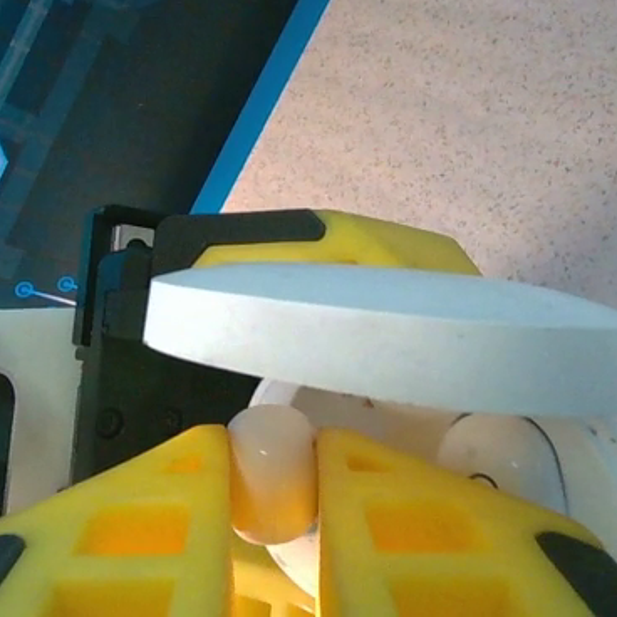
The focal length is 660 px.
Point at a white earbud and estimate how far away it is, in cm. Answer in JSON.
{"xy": [269, 470], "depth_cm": 8.4}
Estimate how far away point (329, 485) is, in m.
0.073
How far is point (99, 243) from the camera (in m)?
0.159
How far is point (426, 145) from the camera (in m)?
0.513
